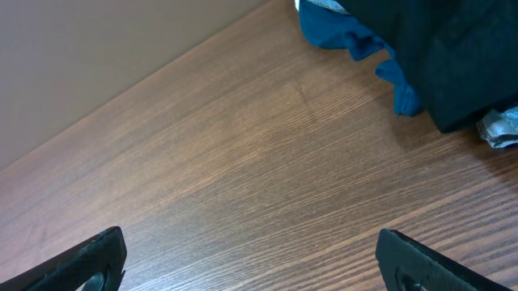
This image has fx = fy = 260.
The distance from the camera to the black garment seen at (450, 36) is one hundred ninety-one millimetres.
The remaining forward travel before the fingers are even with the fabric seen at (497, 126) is ninety-eight millimetres.
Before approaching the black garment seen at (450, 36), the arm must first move one hundred forty-two millimetres right and sixty-four millimetres up.
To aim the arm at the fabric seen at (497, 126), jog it one hundred sixty-five millimetres right and eight millimetres up.
